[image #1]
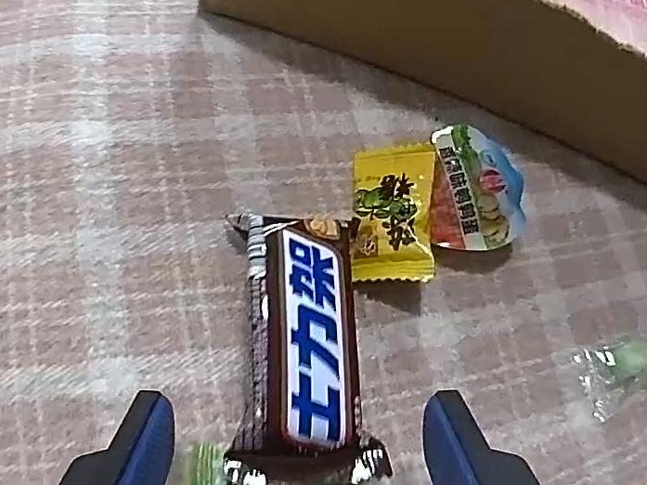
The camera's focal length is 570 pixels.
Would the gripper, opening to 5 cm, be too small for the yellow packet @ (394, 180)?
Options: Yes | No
No
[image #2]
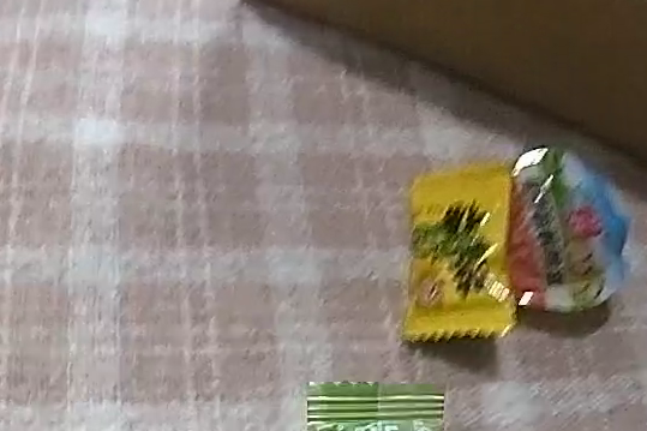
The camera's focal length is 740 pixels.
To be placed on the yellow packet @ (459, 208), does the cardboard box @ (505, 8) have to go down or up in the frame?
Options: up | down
down
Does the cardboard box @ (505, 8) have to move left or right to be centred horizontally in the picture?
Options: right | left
left
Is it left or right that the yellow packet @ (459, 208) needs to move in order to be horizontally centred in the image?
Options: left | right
left
